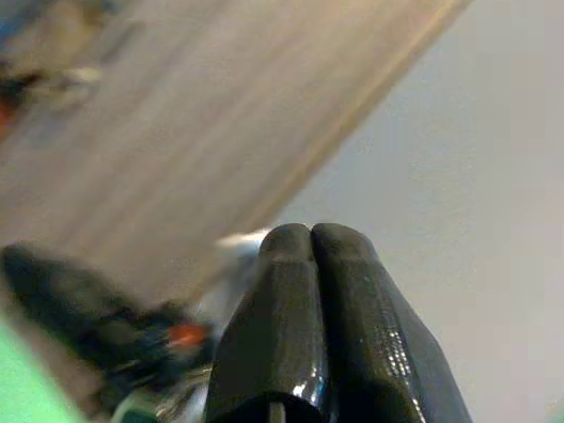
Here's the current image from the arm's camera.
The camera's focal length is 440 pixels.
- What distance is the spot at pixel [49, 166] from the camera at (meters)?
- ~0.859 m.
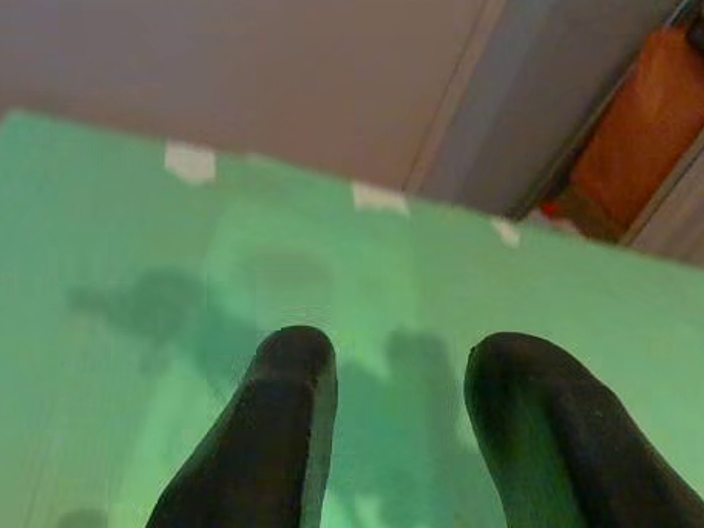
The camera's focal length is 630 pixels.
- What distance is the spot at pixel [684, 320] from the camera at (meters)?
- ~0.514 m.
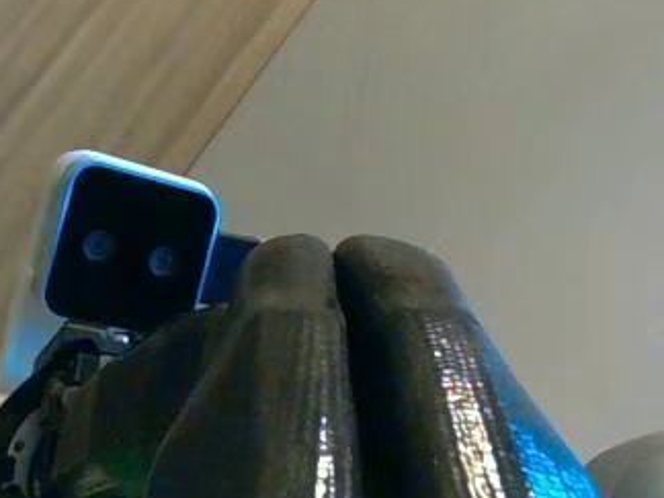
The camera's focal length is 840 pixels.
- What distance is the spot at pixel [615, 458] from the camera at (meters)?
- ~0.300 m.
